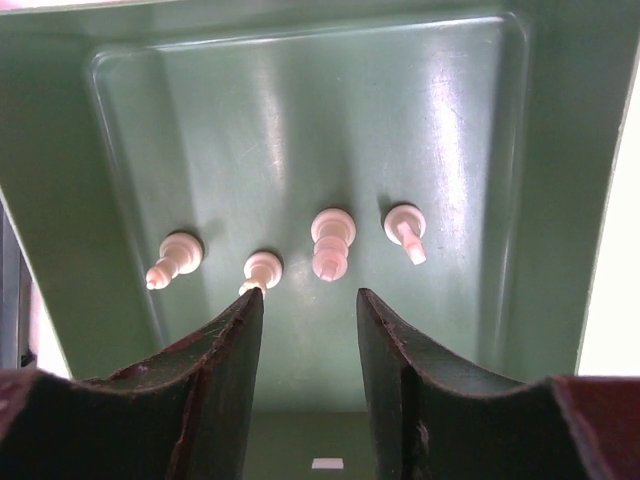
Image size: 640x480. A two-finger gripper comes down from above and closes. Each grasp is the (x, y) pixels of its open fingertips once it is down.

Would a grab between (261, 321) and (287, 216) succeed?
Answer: No

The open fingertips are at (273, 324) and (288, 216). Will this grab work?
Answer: No

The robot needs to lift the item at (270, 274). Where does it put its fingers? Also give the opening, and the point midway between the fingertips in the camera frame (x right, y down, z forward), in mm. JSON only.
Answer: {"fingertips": [[257, 300], [271, 237]], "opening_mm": 34, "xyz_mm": [-26, 12, 182]}

